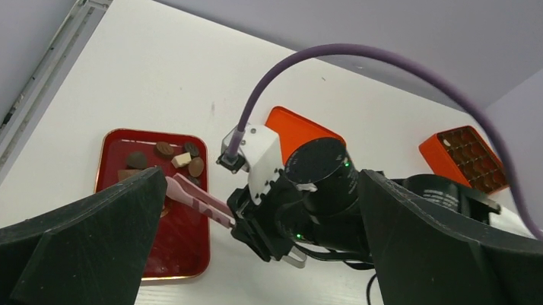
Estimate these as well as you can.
Looking down the gripper's axis, the fingertips are behind the red tray @ (179, 255) by 0.089 metres.
The red tray @ (179, 255) is positioned to the gripper's left.
